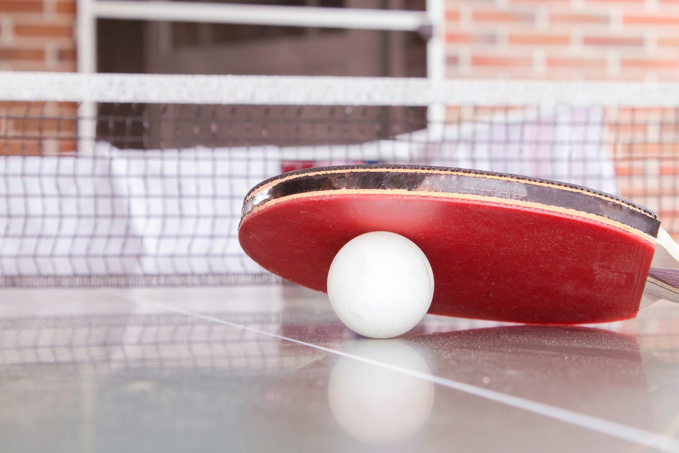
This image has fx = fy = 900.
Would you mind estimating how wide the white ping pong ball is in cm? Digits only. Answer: 4.0
